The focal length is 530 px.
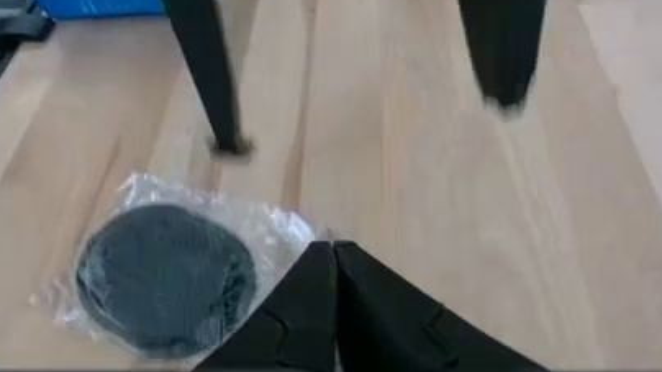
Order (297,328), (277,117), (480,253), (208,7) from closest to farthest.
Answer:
(297,328) < (208,7) < (480,253) < (277,117)

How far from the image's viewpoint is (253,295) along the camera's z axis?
259mm

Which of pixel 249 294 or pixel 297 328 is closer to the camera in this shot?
pixel 297 328

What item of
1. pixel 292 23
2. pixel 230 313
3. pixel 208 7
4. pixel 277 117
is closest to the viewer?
pixel 208 7

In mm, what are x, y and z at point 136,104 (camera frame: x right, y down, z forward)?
(-131, -55, 345)

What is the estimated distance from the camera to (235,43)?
380 mm

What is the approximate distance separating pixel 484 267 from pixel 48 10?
0.368m

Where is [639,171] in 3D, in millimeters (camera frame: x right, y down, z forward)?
(165, -8, 301)

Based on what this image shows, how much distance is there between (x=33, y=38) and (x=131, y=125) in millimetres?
137

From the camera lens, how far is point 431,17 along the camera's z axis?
0.390m

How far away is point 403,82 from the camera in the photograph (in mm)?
349

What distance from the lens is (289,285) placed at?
0.083 metres

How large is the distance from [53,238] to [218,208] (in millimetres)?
94

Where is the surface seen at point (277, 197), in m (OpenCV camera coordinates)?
(-0.030, 0.006, 0.296)

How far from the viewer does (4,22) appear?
39.7cm

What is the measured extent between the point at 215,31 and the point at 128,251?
200 mm

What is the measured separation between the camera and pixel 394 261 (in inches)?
10.68

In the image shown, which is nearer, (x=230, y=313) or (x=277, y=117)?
(x=230, y=313)

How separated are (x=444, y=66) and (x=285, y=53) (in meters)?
0.108

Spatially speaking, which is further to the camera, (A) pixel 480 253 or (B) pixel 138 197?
(B) pixel 138 197

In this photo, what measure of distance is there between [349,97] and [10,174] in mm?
218

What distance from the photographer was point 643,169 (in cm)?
30.2

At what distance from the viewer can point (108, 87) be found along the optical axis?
0.356m
